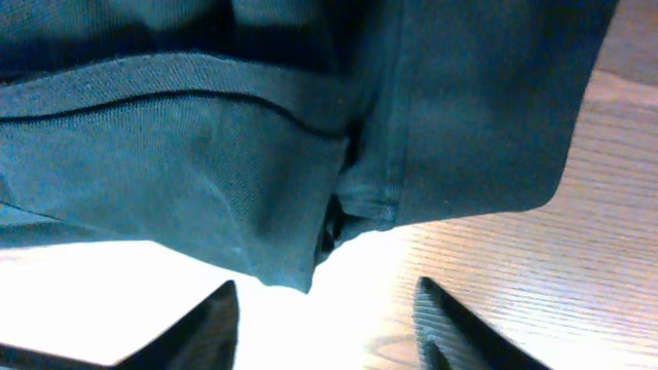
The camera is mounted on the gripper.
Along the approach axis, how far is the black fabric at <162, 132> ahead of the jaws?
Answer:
5.2 centimetres
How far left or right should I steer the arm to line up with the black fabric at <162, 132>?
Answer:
6.3 centimetres left
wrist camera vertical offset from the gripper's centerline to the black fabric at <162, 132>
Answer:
3.6 centimetres up
